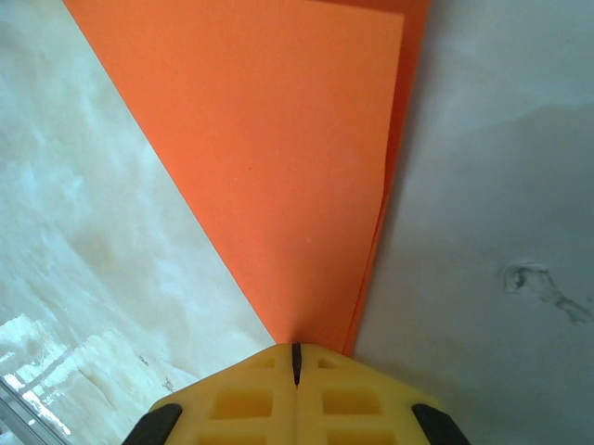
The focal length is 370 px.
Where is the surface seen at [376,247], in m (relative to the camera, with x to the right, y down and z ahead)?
(0.016, 0.004, 0.072)

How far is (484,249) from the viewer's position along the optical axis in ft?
0.204

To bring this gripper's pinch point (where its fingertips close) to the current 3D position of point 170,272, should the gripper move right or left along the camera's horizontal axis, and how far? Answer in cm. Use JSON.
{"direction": "left", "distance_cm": 3.9}

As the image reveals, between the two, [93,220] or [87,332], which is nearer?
[93,220]

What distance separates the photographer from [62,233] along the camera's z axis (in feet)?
0.449

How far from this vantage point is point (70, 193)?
12.4 centimetres

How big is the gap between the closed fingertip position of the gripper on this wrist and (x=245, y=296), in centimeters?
2.2

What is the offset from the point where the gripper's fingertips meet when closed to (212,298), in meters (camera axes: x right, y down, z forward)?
(-0.025, -0.014, 0.012)

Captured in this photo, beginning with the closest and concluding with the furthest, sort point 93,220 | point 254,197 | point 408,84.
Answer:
point 408,84 < point 254,197 < point 93,220

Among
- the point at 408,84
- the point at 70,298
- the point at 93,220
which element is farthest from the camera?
the point at 70,298

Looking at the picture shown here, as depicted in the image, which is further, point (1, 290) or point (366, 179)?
point (1, 290)

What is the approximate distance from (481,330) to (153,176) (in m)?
0.087

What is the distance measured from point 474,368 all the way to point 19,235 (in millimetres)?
181

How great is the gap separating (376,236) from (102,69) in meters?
0.083

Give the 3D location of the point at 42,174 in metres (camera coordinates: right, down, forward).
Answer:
(-0.092, -0.019, 0.130)

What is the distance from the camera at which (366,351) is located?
8.3 cm

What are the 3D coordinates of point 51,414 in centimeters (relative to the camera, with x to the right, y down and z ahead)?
(-15.3, 11.8, 22.6)

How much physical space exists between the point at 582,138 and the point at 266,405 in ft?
0.228

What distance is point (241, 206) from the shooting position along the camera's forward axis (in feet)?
0.277

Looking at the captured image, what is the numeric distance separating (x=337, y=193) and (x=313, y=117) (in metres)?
0.015

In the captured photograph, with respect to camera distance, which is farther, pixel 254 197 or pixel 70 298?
pixel 70 298

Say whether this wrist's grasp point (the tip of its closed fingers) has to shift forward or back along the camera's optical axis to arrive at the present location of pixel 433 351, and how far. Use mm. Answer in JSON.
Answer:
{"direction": "back", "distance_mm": 19}

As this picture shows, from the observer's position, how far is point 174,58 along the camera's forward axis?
79 millimetres

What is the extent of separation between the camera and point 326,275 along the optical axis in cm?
7.9

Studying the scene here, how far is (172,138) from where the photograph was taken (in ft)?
0.292

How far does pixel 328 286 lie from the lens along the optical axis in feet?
0.262

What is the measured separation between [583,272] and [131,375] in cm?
15.5
